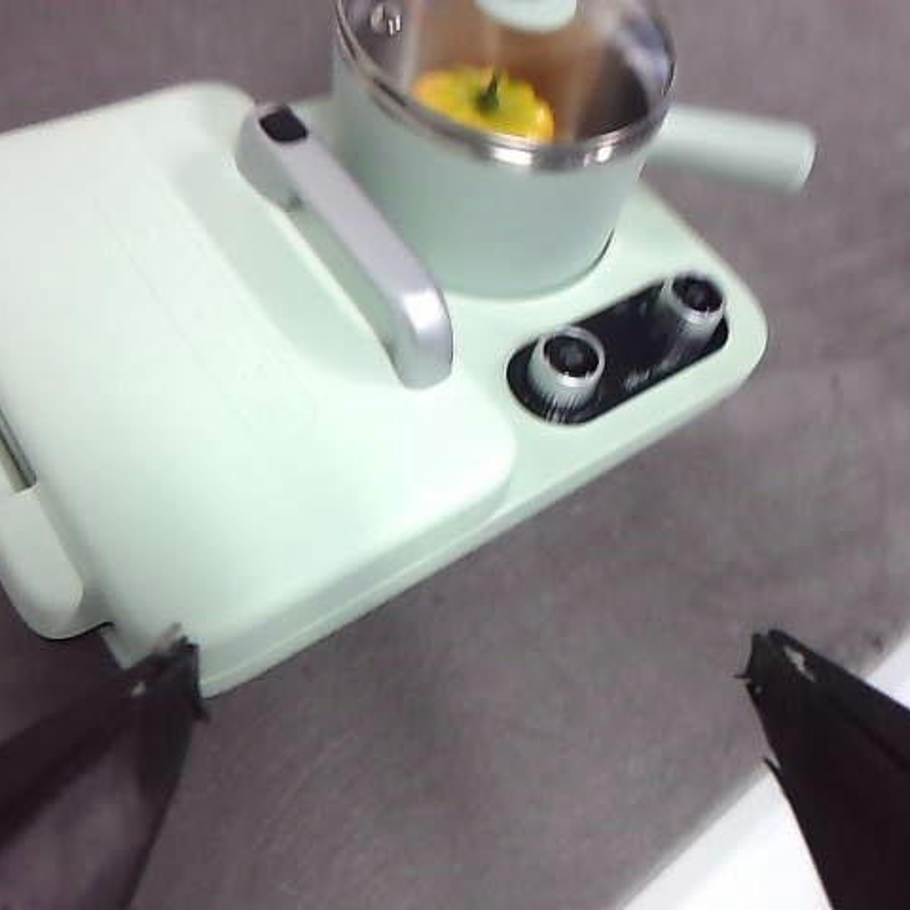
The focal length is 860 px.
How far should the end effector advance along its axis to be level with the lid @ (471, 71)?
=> 343 mm.
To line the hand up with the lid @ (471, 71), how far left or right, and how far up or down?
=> 5 mm to the left and 99 mm up.
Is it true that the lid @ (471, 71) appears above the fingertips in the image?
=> Yes.
